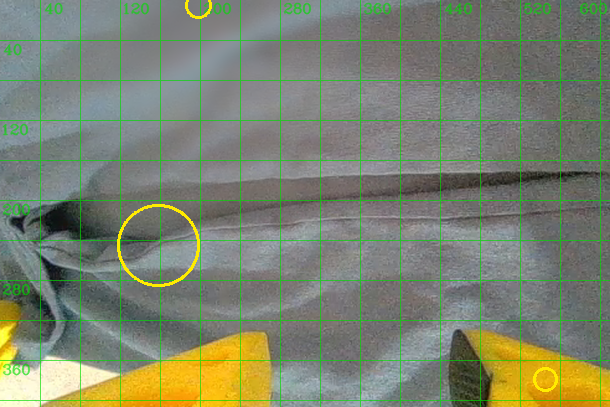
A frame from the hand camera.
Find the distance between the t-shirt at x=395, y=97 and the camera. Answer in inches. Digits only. 7.2
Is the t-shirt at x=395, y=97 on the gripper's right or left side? right
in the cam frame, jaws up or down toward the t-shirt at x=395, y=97 up
